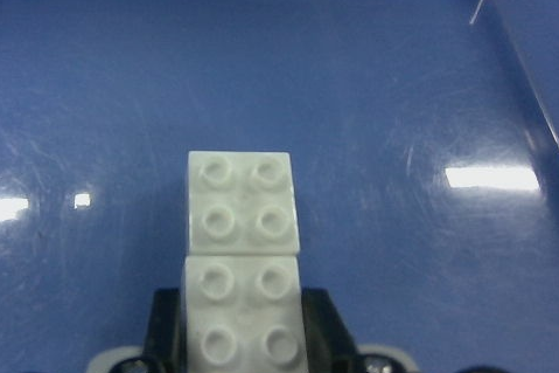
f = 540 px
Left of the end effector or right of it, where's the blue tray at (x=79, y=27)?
left
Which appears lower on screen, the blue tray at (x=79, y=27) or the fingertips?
the fingertips
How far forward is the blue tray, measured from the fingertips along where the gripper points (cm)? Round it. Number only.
6
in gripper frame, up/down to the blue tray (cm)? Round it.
up 9
